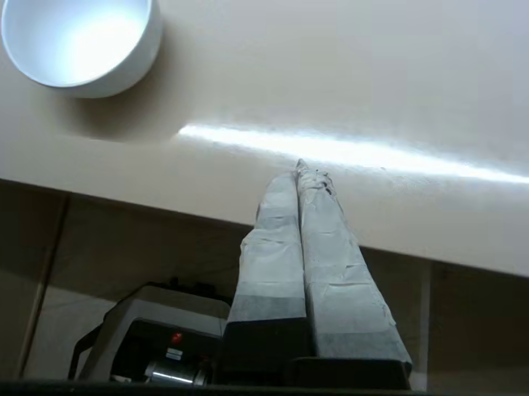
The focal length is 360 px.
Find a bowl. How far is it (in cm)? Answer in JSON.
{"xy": [81, 43], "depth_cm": 28.7}
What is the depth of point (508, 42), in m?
0.255
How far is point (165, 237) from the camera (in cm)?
119.6
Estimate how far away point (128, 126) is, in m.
0.278
